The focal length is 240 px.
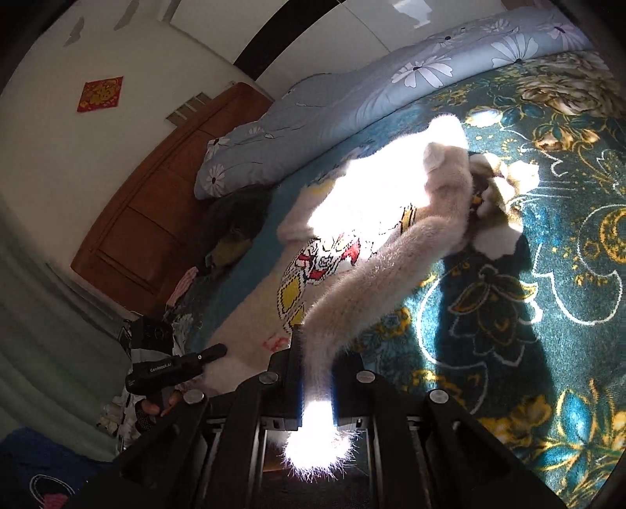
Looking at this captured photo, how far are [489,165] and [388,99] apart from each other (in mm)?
398

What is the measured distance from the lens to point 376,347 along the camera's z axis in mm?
207

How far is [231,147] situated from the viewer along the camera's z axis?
39.39 inches

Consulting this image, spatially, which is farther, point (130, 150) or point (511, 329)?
point (130, 150)

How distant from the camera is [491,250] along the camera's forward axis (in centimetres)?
16.5

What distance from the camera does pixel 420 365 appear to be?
0.546 feet

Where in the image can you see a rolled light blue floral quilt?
[352, 102]

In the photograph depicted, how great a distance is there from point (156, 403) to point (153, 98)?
1.834 meters

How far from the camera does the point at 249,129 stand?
3.486 feet

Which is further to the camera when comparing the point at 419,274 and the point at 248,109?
the point at 248,109

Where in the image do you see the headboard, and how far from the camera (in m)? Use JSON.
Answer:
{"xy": [157, 204], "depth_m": 0.995}

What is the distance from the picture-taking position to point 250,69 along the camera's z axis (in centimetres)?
150.4

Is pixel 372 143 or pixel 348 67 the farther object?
pixel 348 67

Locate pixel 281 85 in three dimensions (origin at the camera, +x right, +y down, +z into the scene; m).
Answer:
(-0.255, -1.568, 1.588)

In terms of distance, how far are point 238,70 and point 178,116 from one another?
85.0cm

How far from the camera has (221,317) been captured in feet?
1.777

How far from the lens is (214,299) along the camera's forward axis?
65.4 centimetres

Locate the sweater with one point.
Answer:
(372,204)

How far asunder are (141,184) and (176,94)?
2.829 feet

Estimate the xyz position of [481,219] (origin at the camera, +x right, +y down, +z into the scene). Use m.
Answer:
(0.164, -0.049, 0.187)
